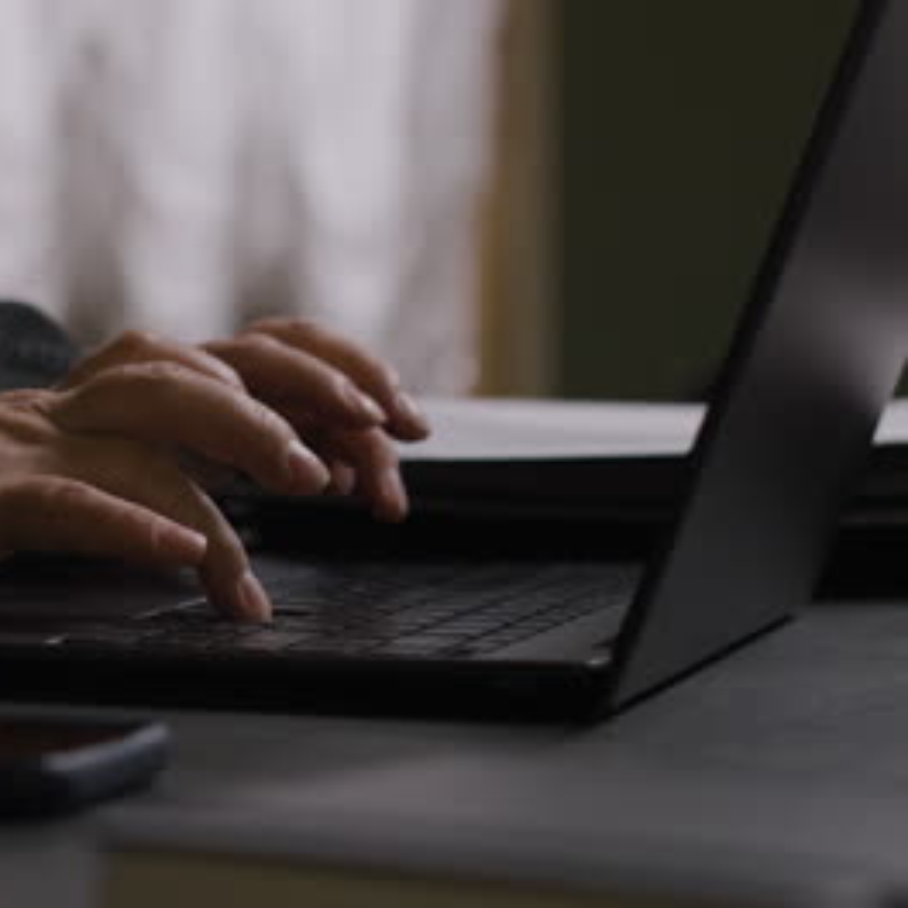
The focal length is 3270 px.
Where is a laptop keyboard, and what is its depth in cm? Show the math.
Pixel: (383, 610)
Edges: (73, 638), (631, 589)
Size in the image = sqrt((631 - 73)^2 + (638 - 589)^2) = 560 px
True size: about 12.8 cm
Distance = focal length * true size / size in the image = 3270 * 12.8 / 560 = 74.7 cm
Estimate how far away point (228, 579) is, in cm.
74.0
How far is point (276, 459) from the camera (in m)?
0.774
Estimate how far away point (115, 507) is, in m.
0.751
